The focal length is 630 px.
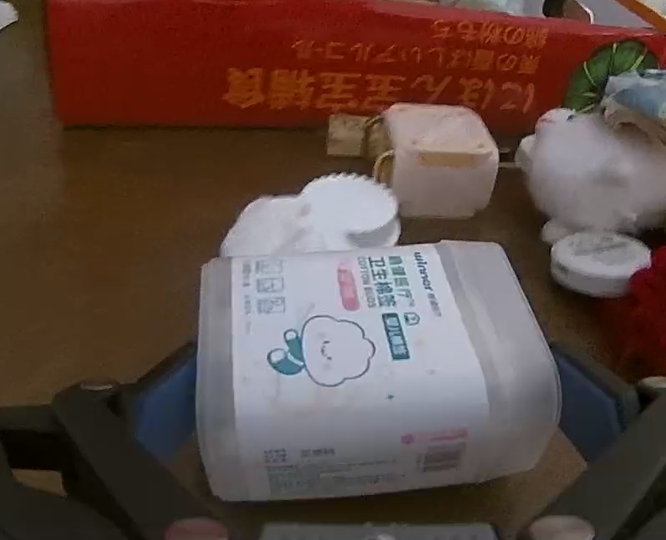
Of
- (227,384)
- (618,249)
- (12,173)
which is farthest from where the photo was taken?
(12,173)

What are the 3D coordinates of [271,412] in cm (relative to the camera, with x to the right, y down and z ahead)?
(-1.2, 2.8, 12.2)

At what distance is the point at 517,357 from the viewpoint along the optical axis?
0.418 feet

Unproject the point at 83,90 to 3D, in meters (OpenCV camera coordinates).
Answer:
(-0.119, -0.082, 0.270)

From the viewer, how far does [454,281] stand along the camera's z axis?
5.47 inches

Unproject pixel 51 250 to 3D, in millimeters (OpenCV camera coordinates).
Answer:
(-108, -5, 222)

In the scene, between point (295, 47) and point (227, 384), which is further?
point (295, 47)

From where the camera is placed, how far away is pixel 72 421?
0.288 ft

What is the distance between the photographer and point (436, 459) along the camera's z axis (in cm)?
12.9

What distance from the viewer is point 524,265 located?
9.38 inches

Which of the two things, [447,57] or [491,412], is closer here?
[491,412]

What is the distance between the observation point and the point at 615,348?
0.207 meters

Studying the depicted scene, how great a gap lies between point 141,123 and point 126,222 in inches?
2.90

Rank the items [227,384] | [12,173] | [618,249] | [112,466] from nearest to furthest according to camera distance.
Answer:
[112,466]
[227,384]
[618,249]
[12,173]

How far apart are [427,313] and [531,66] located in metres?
0.201

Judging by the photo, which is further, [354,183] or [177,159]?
[177,159]

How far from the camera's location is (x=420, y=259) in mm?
143

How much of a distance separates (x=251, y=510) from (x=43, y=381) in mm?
78

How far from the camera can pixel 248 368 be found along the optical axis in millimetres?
126

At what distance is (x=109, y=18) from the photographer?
0.247 meters

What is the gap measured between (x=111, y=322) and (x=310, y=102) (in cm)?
14.8

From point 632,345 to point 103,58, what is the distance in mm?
250

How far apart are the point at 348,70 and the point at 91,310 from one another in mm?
159
